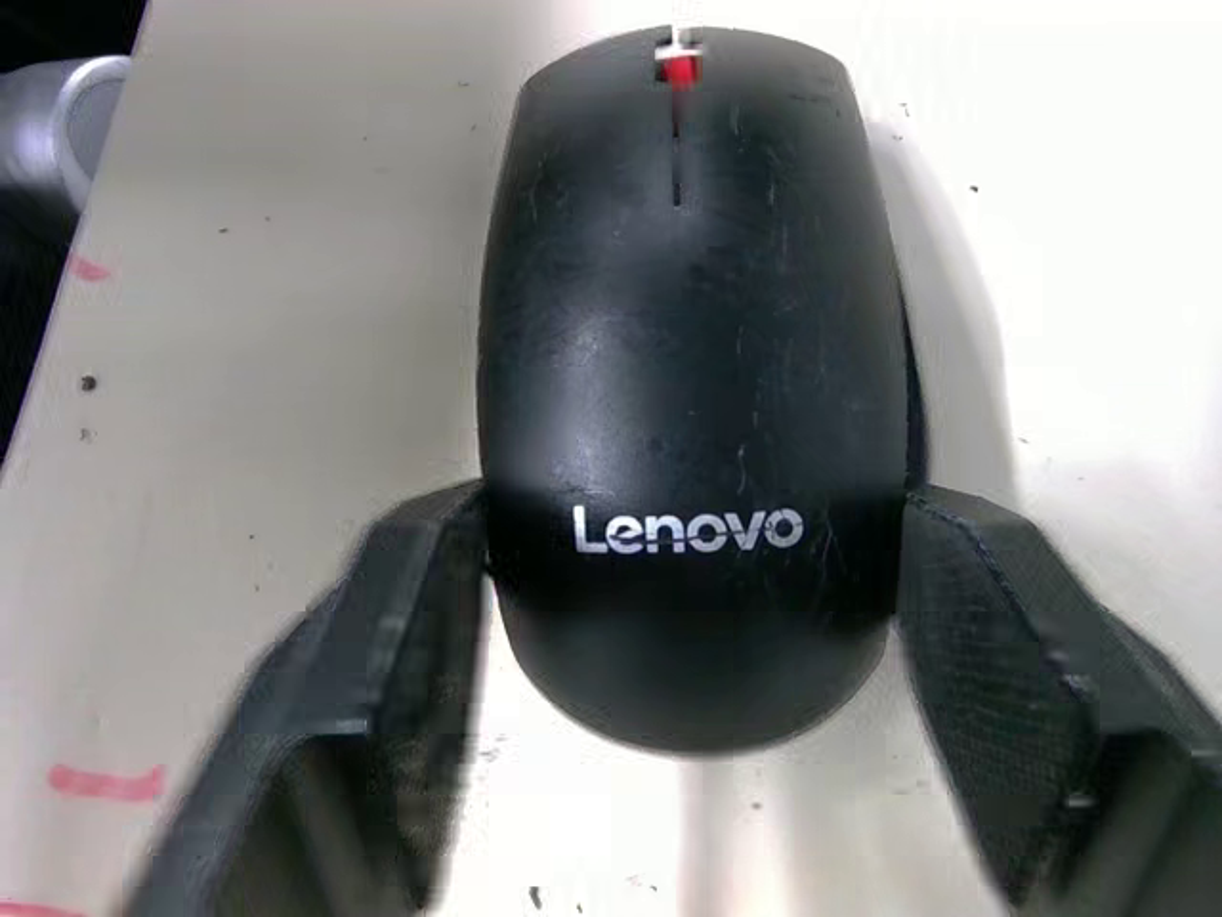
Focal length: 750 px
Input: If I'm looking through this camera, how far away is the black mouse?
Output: approx. 0.085 m
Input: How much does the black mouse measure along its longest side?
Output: approx. 0.089 m
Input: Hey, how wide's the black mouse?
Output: approx. 0.054 m
